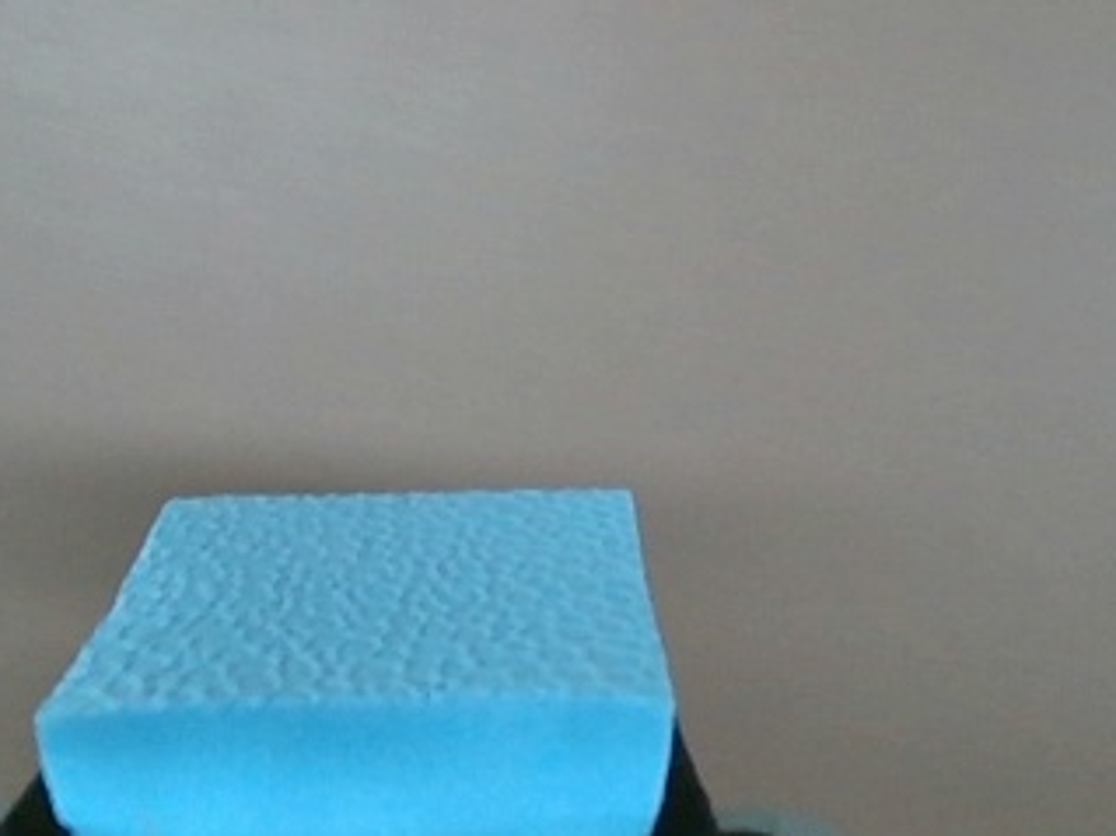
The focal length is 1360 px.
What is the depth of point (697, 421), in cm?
35.5
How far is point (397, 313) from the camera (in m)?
0.34
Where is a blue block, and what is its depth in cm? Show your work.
Pixel: (355, 750)
Opposite edges: (43, 769), (666, 769)
Span in pixels = 666 − 43 = 623 px
Physical span ≈ 5.5 cm
Depth = focal length × physical span ÷ span in pixels = 1360 × 5.5 ÷ 623 = 12.0 cm
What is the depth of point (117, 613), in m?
0.14
